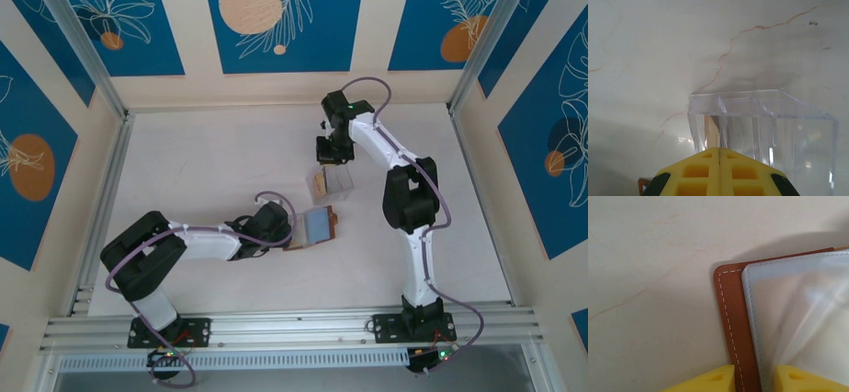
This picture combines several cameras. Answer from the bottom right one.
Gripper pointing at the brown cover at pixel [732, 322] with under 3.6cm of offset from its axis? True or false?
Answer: True.
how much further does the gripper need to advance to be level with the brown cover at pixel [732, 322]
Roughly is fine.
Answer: 1cm.
